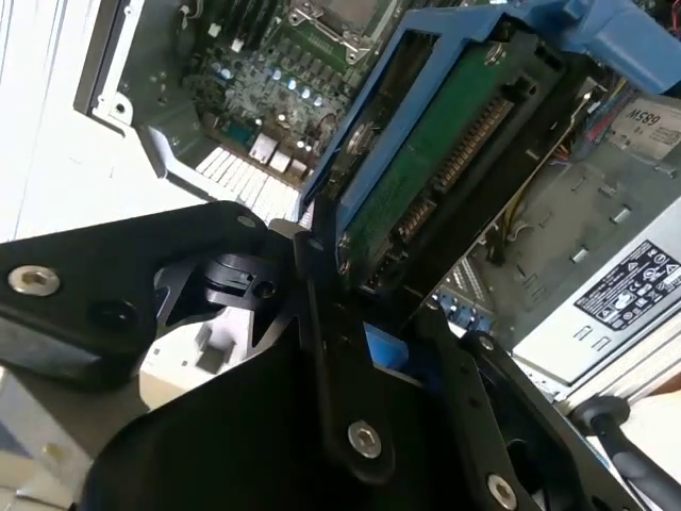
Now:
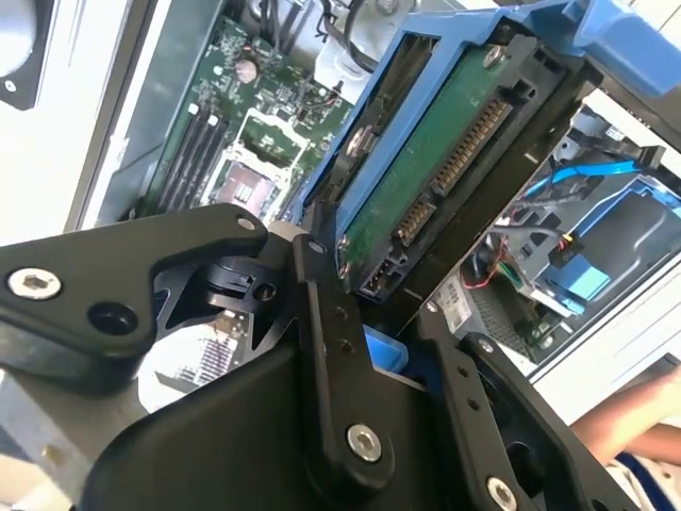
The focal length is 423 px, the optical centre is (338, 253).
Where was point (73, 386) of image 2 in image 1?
on the gripper
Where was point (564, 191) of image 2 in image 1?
out of view
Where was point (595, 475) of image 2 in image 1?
on the gripper
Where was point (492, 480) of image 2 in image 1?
on the gripper
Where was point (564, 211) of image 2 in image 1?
out of view
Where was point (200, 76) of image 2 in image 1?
out of view
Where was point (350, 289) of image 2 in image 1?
moved
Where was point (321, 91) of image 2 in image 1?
out of view
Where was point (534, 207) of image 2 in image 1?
out of view
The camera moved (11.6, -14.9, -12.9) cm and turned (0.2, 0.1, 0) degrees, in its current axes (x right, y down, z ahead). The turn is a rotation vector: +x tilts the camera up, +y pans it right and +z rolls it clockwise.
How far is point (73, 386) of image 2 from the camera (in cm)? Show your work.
Same point in image 1: it moves with the camera, so can't triangulate
Estimated depth ≈ 6.3 cm
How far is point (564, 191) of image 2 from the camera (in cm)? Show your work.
Same point in image 1: out of view, so can't triangulate
Estimated depth ≈ 36.3 cm
